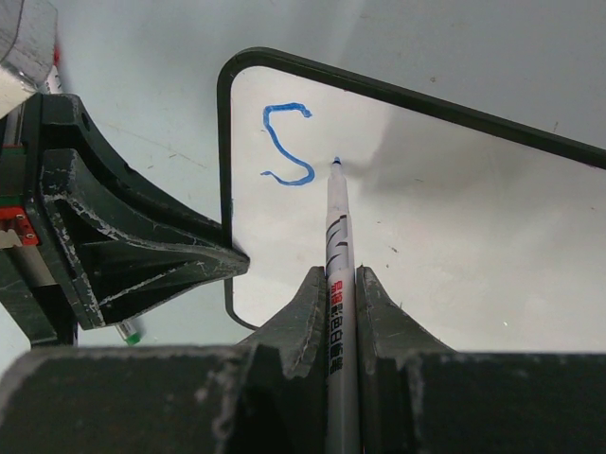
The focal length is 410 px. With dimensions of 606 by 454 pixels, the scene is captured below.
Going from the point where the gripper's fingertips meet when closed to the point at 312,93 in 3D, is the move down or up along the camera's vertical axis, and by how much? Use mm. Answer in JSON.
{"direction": "up", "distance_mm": 70}

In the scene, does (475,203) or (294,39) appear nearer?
(475,203)

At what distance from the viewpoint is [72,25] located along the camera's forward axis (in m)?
0.342

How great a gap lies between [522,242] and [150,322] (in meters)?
0.276

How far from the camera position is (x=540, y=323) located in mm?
214

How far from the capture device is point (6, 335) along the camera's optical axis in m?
0.342

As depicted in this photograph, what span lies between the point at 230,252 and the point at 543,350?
194 millimetres

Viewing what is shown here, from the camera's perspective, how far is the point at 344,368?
0.294 ft

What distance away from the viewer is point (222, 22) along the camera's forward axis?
1.090ft

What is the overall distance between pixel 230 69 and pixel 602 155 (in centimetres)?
14.7

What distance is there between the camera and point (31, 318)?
0.181 meters

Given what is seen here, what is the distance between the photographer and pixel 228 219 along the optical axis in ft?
0.752

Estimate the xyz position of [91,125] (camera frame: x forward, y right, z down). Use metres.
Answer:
(0.183, -0.090, -0.044)

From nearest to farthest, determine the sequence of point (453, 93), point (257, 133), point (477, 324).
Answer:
point (257, 133) < point (477, 324) < point (453, 93)

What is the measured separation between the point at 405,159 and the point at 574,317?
0.433ft

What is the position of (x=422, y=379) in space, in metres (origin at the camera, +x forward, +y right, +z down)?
(0.032, 0.010, 0.012)

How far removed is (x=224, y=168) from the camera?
0.203 metres

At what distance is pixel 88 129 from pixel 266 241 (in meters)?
0.101

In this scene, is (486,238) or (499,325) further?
(499,325)

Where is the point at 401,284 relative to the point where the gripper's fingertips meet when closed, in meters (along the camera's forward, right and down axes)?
(0.076, 0.040, 0.014)

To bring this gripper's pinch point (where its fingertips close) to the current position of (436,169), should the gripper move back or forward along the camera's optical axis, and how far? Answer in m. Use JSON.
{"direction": "forward", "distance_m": 0.020}

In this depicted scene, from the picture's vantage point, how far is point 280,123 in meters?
0.175

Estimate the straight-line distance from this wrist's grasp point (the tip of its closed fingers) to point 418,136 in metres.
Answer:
0.064

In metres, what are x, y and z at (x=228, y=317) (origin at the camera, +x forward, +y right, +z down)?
(0.323, -0.057, 0.070)

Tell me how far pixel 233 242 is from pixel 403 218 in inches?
4.07

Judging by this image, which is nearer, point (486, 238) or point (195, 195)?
point (486, 238)

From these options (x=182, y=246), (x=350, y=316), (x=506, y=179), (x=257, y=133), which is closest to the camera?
(x=350, y=316)
